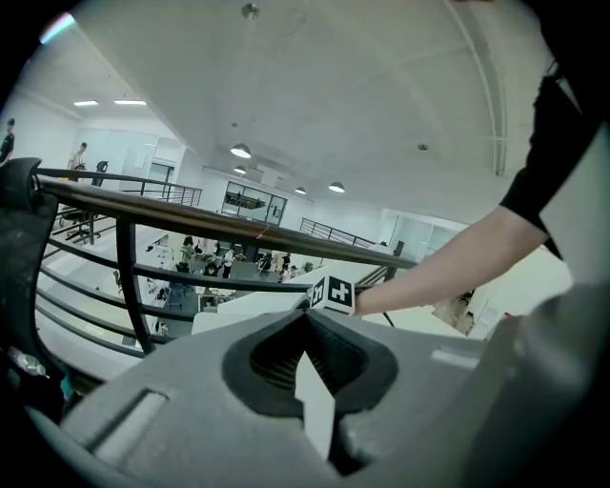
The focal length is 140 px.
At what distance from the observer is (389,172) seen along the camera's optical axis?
3.79 metres

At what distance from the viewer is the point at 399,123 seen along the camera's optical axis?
2.08m

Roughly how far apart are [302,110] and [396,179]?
338.5 centimetres

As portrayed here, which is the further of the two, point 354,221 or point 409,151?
point 354,221

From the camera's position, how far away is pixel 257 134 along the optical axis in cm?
345.3

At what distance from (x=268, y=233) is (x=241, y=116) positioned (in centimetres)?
401.7

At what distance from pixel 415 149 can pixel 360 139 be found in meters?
1.34

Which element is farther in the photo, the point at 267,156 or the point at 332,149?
the point at 267,156

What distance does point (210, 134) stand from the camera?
3257 millimetres

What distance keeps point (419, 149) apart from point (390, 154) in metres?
0.78

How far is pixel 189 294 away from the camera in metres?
3.84

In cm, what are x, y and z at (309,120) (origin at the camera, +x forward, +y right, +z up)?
(276.6, 8.9, 285.5)

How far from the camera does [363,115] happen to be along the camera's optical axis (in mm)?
2258

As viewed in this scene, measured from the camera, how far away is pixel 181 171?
3.31 metres

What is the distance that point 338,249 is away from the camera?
0.61 m

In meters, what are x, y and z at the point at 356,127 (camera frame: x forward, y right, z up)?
(2.637, 1.163, 2.614)

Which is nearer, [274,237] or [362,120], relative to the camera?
[274,237]

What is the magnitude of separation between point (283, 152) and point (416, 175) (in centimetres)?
419.2

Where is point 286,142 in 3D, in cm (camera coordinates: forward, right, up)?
(377.4, -56.8, 299.7)

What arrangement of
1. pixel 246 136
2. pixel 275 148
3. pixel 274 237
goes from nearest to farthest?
pixel 274 237, pixel 246 136, pixel 275 148

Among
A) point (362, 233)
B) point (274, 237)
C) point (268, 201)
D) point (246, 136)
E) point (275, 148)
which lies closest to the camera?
point (274, 237)

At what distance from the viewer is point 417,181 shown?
3517 millimetres

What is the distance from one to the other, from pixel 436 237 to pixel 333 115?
5.38 metres
